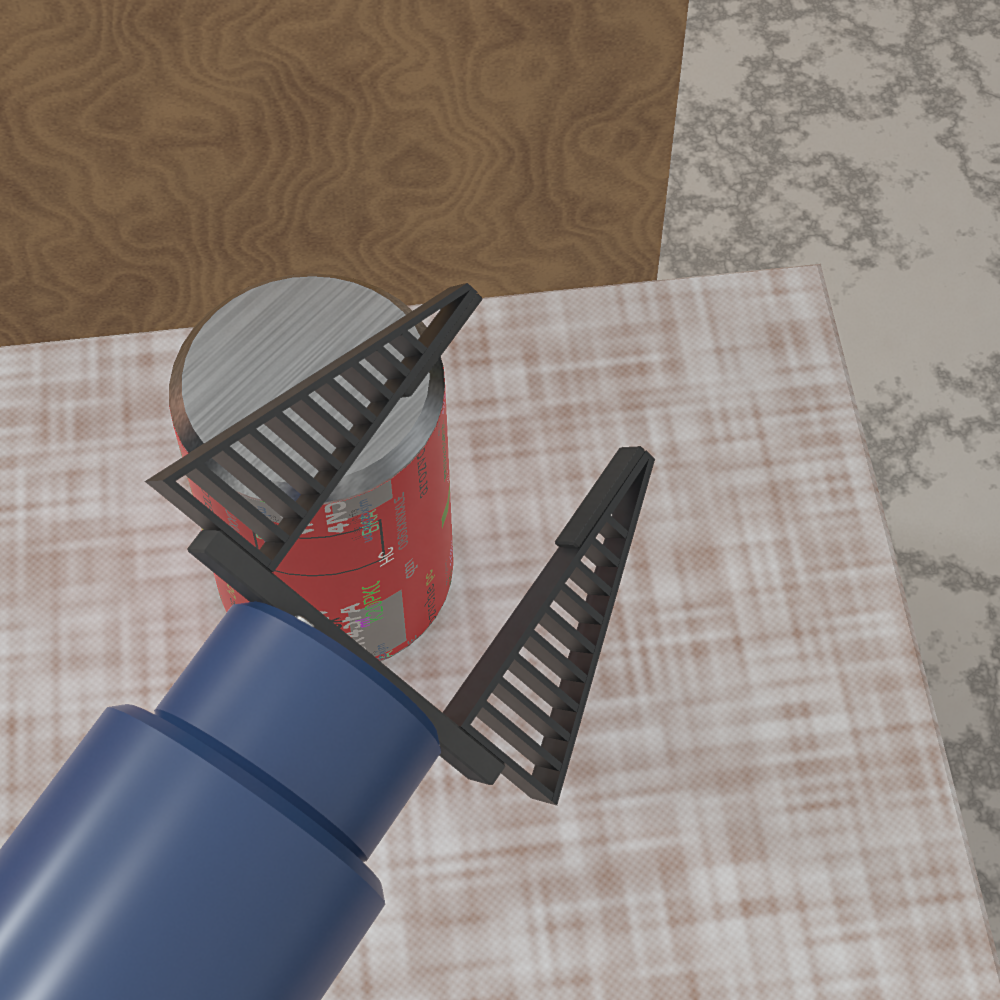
* **point 350,318 distance from lens:** 0.530 metres.
* **point 400,539 distance from lens:** 0.540 metres.
* **point 357,623 distance from lens:** 0.568 metres.
